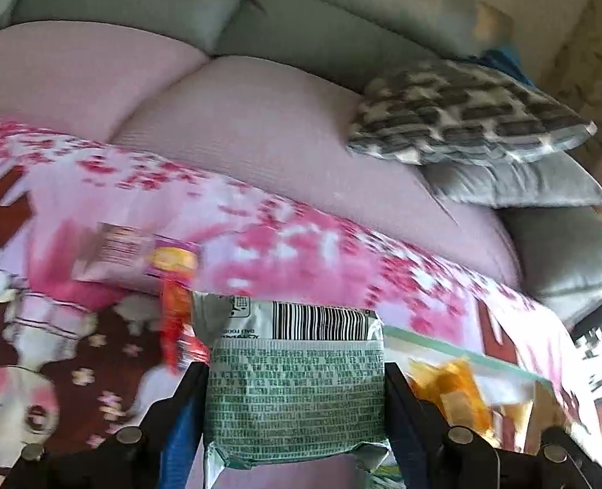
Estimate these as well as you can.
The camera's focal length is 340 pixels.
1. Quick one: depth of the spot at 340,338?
10.1 centimeters
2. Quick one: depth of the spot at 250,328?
9.5 centimeters
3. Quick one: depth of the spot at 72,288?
22.5 centimeters
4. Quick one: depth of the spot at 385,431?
9.2 centimeters
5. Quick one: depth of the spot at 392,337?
29.3 centimeters
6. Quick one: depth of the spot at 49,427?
15.5 centimeters
